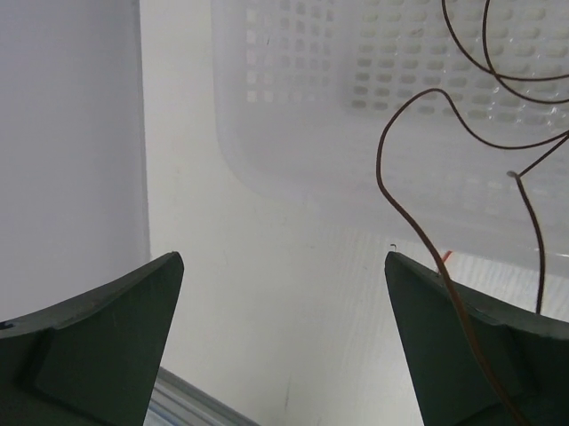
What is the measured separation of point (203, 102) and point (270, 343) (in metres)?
0.259

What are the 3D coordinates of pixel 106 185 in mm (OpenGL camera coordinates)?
(-216, 40, -414)

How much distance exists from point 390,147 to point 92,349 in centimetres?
23.0

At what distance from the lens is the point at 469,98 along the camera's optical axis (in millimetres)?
223

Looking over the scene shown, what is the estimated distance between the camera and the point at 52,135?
34.5cm

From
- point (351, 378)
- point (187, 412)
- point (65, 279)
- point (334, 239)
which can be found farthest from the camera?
point (187, 412)

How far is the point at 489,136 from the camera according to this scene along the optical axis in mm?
225

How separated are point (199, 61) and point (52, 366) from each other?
0.986 ft

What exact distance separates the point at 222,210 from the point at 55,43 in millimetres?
220

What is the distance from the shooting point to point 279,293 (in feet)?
1.156

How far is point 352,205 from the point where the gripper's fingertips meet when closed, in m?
0.050

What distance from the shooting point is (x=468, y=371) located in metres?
0.083

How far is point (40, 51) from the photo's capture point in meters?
0.315

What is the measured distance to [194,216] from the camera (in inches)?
14.83

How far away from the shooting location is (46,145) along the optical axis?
0.342 meters

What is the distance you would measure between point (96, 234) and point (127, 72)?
0.195 metres

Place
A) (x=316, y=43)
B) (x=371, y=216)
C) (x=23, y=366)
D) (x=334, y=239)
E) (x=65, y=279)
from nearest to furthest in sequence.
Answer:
(x=23, y=366), (x=371, y=216), (x=316, y=43), (x=334, y=239), (x=65, y=279)

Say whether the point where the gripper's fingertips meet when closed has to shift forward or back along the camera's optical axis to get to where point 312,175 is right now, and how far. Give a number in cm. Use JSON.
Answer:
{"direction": "forward", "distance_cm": 4.3}

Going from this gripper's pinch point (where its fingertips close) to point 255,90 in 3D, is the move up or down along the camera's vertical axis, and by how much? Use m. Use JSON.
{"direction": "up", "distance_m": 0.091}

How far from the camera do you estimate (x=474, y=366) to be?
0.081m

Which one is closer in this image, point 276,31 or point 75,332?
point 75,332

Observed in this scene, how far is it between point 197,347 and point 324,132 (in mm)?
328

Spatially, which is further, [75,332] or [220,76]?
[220,76]

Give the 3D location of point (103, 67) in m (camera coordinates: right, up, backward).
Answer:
(-0.196, 0.162, -0.369)

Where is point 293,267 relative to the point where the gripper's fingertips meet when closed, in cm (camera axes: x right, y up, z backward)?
(0.8, -3.0, -18.5)

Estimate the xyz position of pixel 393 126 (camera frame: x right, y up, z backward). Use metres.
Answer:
(0.077, 0.066, -0.251)
